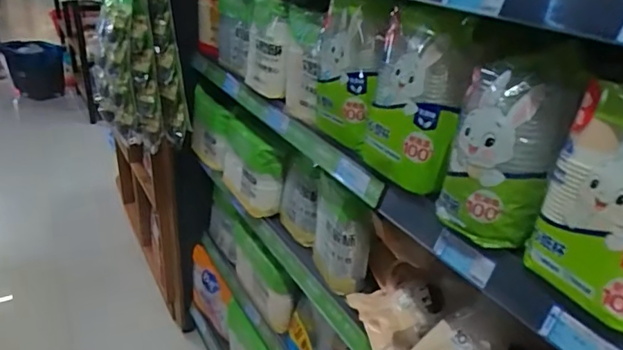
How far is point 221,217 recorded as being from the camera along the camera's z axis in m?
1.49

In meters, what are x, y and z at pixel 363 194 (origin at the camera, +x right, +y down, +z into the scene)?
(0.081, 0.030, 0.794)

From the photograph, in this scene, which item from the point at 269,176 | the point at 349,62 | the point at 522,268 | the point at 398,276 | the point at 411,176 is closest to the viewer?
the point at 522,268

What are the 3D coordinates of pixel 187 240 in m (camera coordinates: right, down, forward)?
(-0.409, 0.216, 1.664)

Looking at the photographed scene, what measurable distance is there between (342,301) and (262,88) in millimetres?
444

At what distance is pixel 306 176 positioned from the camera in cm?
105.1

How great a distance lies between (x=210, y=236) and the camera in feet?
5.20

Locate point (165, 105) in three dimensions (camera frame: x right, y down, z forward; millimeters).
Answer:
(-365, -174, 1265)

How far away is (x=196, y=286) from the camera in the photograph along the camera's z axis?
5.411 ft

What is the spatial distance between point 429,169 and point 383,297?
0.997 feet

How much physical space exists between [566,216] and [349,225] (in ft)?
1.46

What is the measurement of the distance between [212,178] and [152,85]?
0.958 ft

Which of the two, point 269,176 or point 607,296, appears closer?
point 607,296

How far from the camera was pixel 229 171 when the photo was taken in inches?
49.84

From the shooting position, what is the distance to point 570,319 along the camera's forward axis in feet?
1.68

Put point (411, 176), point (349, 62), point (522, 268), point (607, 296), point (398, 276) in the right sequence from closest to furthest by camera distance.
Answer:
point (607, 296)
point (522, 268)
point (411, 176)
point (349, 62)
point (398, 276)

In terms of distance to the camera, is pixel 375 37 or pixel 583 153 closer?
pixel 583 153

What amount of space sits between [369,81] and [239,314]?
96.3cm

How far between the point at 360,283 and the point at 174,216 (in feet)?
2.85

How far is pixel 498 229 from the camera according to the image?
1.883 feet

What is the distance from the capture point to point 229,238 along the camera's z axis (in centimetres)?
149.8

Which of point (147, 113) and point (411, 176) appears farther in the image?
point (147, 113)

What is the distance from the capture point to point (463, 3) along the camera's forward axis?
1.775ft
